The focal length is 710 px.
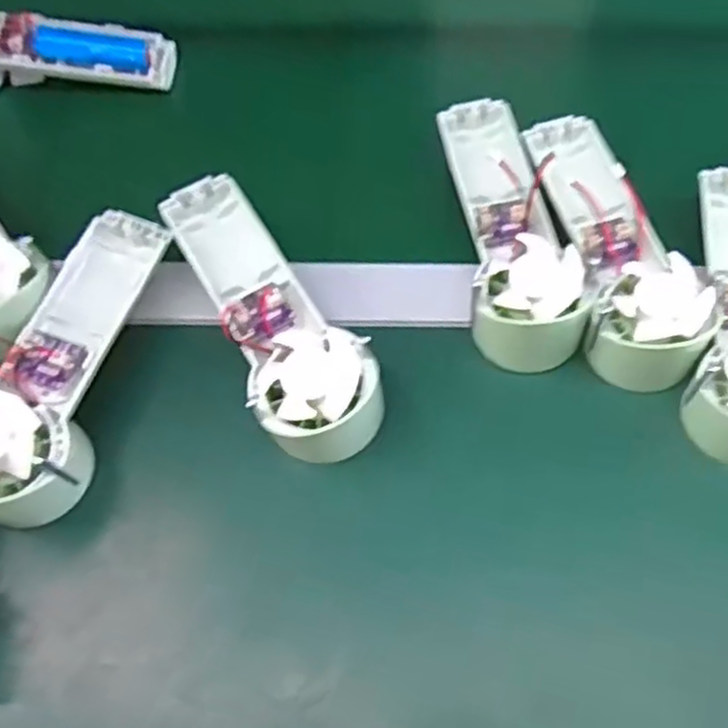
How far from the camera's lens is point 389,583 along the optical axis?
0.375 metres

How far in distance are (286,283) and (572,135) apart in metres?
0.194

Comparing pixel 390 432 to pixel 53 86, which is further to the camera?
pixel 53 86

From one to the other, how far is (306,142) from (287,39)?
162 millimetres

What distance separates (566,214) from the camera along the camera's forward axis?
0.400m

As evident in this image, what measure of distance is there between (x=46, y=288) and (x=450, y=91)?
4.092ft

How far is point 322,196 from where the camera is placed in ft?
4.284

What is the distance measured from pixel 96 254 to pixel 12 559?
0.165 metres

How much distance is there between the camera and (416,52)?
1.383 m

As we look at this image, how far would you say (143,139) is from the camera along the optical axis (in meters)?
0.597

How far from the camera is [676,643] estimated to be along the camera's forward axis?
38.5cm

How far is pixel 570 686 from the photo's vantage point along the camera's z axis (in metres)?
0.386

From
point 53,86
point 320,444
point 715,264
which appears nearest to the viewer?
point 320,444

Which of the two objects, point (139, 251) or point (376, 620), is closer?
point (376, 620)

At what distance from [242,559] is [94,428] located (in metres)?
0.105

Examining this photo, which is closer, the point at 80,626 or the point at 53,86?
the point at 80,626

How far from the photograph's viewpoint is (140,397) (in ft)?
1.282

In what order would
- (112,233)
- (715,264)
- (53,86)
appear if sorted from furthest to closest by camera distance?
(53,86)
(112,233)
(715,264)

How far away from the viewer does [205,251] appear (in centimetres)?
41.4

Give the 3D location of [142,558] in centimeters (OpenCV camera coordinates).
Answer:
(-11.0, 9.9, 36.3)

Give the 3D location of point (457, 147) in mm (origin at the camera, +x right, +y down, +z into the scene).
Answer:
(57, -125, 435)

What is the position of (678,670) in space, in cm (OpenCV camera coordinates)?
(18.6, 18.1, 38.0)

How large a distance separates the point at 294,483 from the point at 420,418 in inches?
3.08
